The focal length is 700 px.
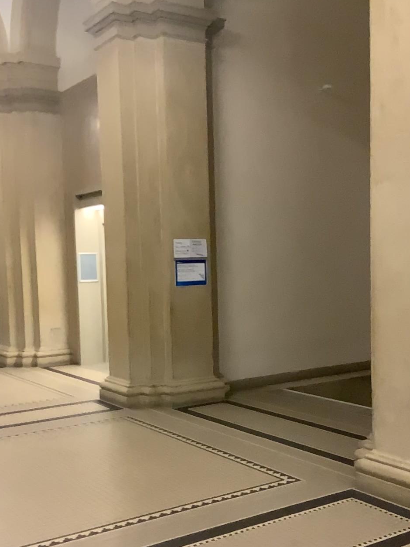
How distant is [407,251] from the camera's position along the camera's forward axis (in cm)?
432

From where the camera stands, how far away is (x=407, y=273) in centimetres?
432

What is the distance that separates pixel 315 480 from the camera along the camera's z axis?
15.4ft

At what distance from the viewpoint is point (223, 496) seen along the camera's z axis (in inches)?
175

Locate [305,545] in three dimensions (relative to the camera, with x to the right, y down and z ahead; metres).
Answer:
(0.54, 1.46, 3.67)

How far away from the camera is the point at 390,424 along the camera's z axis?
4.47m

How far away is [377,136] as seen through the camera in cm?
450

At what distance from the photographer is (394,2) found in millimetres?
4376

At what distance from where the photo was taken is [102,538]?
12.6 feet

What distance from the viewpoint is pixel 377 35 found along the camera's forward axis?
448cm
